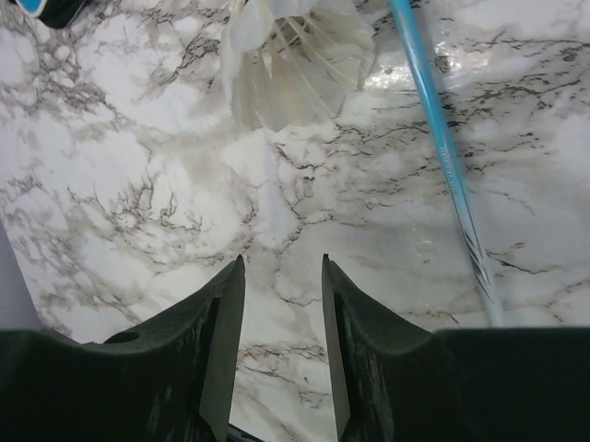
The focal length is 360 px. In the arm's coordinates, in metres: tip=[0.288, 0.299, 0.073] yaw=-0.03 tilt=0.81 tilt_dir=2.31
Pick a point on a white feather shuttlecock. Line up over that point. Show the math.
White feather shuttlecock: at (295, 55)
Going straight down, the gripper lands at: (348, 231)
Offset right in the picture ≈ -0.031 m
Offset up in the picture ≈ 0.088 m
Picture right, in the arm's axes = (cos(yaw), sin(yaw)) = (cos(-0.03), sin(-0.03)) = (1.000, -0.030)
Picture up, in the arm's axes = (-sin(yaw), cos(yaw)) = (0.030, 1.000)
Move = offset right × picture right + offset up × picture up = -0.031 × (1.000, -0.030) + 0.088 × (0.030, 1.000) = (-0.028, 0.089) m
Goal = tip + move = (0.288, 0.299) + (-0.028, 0.089) = (0.260, 0.388) m
Length of the move = √((-0.028)² + 0.089²) = 0.093 m
Lined up already (within 0.02 m)? 0.093 ≥ 0.02, so no
